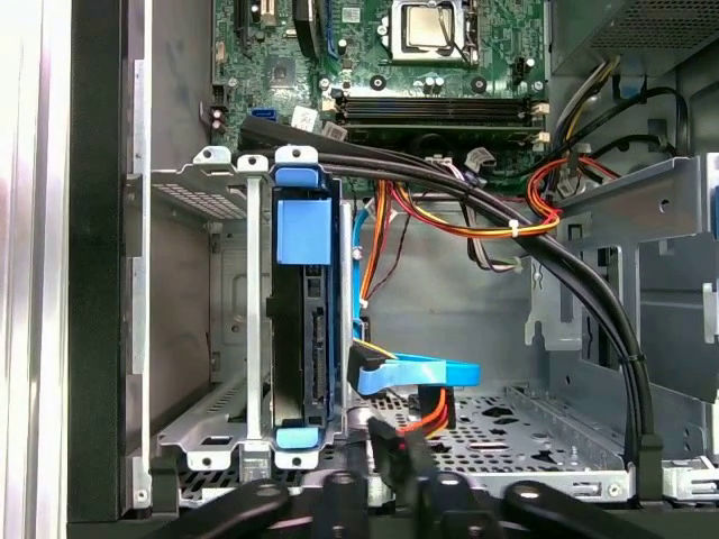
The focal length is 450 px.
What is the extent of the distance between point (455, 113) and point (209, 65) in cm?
18.1

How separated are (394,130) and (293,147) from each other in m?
0.129

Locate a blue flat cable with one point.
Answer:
[418, 375]

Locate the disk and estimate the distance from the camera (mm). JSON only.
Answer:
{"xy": [305, 337], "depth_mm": 184}

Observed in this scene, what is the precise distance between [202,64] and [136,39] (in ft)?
0.468

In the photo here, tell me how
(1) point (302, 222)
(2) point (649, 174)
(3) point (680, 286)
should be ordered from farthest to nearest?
(3) point (680, 286) > (2) point (649, 174) > (1) point (302, 222)

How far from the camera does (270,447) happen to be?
0.179m

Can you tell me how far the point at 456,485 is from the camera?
0.105 m

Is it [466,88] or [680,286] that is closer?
[680,286]

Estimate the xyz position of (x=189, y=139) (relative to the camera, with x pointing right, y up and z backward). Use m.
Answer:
(-0.105, 0.084, -0.272)

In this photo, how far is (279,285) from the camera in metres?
0.183

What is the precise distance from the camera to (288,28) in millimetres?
324

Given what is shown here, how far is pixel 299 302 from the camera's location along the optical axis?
7.23 inches

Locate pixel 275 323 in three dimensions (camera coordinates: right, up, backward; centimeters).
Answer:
(-3.5, -2.0, -18.3)

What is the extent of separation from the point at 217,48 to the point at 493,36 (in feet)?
0.670

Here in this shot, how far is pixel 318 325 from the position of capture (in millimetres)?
185

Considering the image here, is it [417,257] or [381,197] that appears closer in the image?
[381,197]

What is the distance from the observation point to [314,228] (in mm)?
180

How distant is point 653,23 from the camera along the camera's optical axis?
0.271 metres
